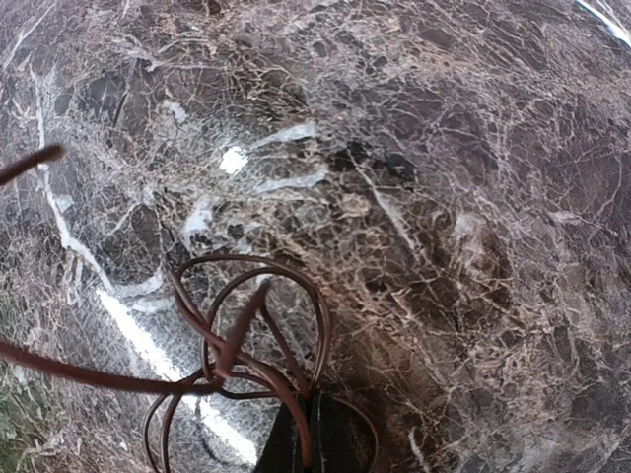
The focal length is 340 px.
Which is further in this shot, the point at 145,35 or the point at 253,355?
the point at 145,35

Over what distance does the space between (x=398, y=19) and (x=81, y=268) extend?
0.536 feet

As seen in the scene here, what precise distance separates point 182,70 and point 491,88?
12.1 cm

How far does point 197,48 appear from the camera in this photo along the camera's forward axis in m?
0.123

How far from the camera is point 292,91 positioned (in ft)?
0.369

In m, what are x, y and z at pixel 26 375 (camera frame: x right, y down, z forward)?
(-0.143, 0.071, 0.122)

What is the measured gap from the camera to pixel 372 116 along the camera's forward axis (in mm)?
106

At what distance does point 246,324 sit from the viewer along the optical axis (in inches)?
4.12

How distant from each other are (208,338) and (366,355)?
0.052 metres

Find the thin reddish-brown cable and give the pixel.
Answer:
(323, 330)

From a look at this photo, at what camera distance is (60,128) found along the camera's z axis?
0.441ft

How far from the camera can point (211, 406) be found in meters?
0.103

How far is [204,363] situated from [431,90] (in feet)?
0.398

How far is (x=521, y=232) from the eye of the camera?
9.3cm

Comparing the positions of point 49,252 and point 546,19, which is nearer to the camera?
point 546,19

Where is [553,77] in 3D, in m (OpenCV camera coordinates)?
(0.095, -0.061, 0.096)

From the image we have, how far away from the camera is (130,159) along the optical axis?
12.2 centimetres
